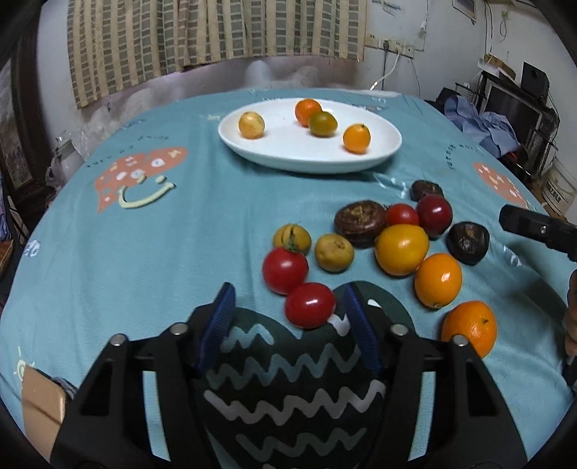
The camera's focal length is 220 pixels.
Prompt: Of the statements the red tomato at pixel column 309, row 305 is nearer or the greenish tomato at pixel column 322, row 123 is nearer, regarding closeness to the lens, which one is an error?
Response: the greenish tomato is nearer

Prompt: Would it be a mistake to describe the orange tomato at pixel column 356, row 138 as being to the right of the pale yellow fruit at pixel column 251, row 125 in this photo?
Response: no

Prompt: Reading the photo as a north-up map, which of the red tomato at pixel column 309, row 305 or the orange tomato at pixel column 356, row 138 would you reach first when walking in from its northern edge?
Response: the orange tomato

